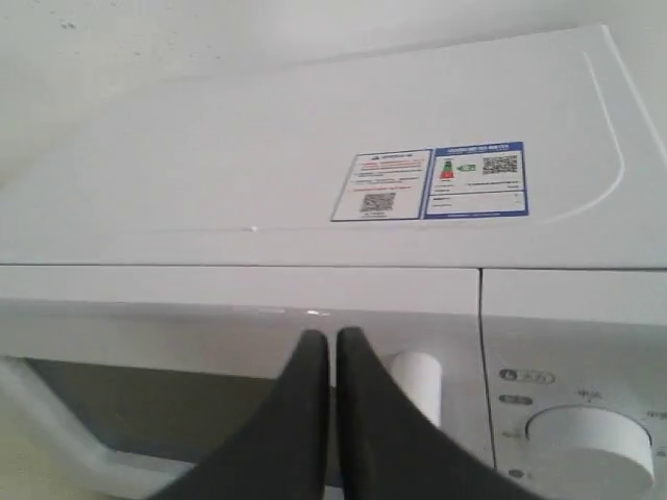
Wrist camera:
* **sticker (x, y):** (x=434, y=185)
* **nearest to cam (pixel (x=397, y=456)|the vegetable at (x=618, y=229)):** Not in frame
